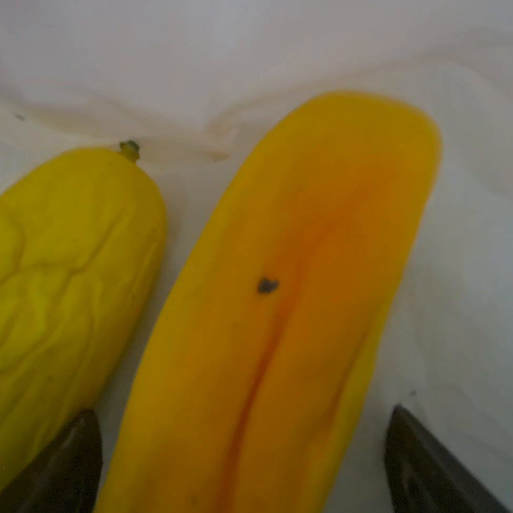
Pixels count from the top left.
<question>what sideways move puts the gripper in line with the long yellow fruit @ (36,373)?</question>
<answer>5.2 cm to the left</answer>
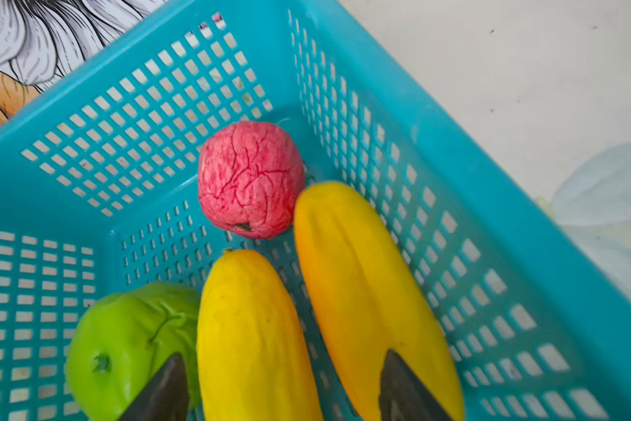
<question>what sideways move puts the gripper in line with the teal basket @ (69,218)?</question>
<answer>17.4 cm to the left</answer>
